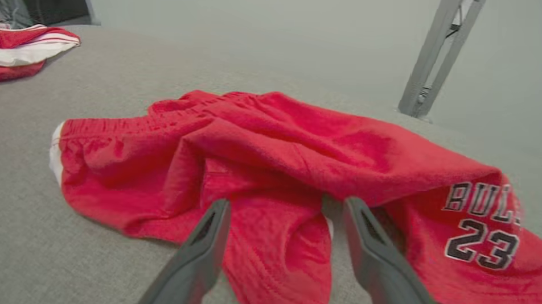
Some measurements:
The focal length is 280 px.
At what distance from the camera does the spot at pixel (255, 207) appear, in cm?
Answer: 16.1 centimeters.
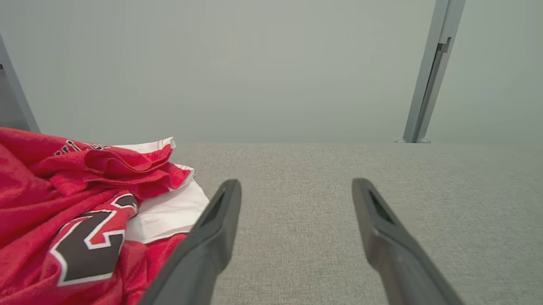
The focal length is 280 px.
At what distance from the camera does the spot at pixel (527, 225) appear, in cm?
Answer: 25.1 centimeters.
